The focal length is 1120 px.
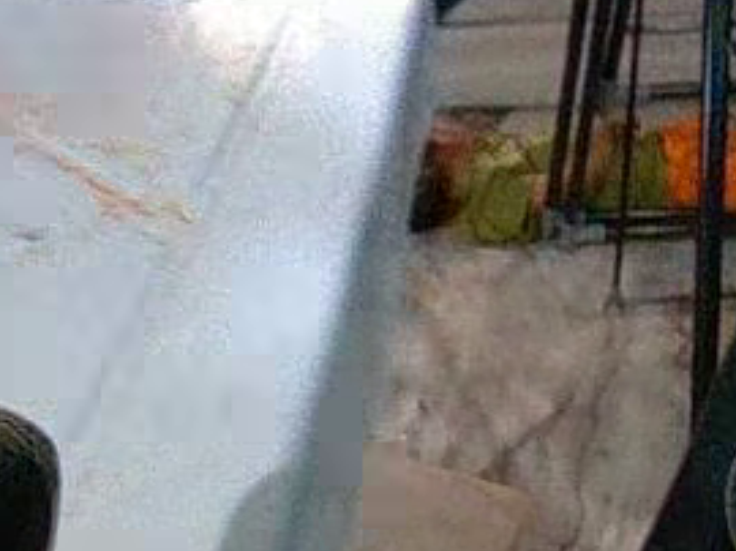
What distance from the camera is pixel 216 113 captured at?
1.037 ft

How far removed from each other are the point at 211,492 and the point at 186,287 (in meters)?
0.066

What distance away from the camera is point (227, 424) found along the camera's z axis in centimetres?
19.5

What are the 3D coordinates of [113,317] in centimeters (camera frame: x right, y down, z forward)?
(-5.2, 0.9, 22.8)

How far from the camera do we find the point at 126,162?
0.295m

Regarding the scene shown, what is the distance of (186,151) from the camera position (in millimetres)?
296

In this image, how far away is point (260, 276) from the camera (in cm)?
23.8

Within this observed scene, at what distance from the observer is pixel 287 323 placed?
22.2 centimetres

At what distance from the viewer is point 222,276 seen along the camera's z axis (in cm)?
23.9

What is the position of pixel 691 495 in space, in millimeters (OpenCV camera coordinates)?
(131, 89, 451)

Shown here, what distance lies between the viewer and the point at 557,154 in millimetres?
1510

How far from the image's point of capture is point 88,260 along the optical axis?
248mm

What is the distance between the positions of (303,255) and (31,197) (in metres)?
0.081

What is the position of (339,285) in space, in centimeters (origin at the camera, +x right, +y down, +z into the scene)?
(-0.6, 0.2, 23.5)
